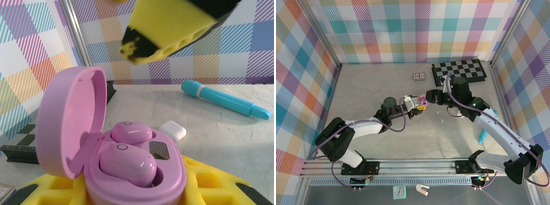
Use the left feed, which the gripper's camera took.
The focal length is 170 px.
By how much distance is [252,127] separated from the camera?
0.361m

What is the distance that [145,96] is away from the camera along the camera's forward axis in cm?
57.5

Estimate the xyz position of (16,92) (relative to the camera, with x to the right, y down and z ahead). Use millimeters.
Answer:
(-366, -33, 517)

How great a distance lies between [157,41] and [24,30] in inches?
23.52

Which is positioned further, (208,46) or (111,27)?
(111,27)

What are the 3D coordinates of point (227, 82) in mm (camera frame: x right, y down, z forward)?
(341, -76, 610)

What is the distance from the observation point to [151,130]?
9.0cm

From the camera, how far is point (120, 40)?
26.79 inches

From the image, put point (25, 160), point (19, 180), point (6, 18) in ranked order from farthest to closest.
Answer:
point (6, 18) → point (25, 160) → point (19, 180)

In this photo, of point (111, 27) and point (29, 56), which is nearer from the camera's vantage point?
point (29, 56)

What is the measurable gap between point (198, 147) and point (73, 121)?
1.064ft

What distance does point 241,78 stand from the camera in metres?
0.587

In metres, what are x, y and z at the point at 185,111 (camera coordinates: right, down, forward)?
(0.138, 0.022, 0.457)

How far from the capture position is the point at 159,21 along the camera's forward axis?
0.106 meters

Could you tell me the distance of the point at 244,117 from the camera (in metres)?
0.391

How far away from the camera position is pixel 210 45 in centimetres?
56.8

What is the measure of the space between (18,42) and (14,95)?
166 millimetres

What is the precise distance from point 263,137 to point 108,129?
0.350 meters

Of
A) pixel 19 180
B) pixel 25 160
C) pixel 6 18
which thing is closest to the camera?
pixel 19 180

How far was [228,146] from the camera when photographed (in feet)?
1.083

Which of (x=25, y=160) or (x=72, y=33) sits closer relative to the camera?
(x=25, y=160)

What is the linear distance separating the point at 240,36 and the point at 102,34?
50.3 cm

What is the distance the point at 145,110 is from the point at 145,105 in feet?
0.084
